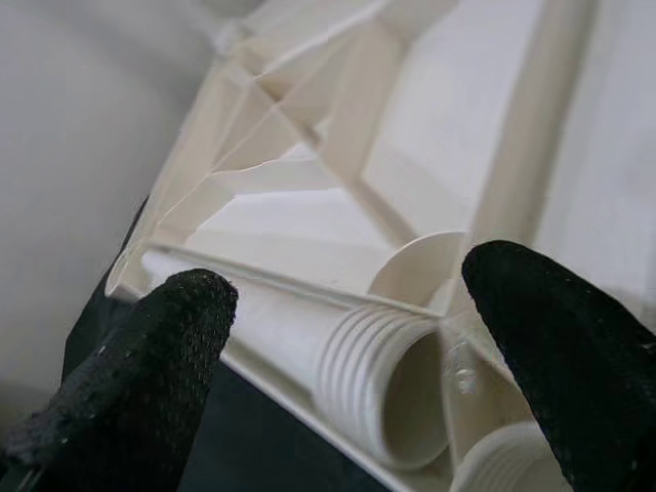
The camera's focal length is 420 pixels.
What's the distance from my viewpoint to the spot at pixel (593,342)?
About 2.5 inches
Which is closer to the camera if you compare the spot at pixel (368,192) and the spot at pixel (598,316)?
The spot at pixel (598,316)
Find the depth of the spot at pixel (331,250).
About 9.4 inches
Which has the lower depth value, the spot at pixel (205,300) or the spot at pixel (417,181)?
The spot at pixel (205,300)
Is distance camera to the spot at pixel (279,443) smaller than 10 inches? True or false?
True
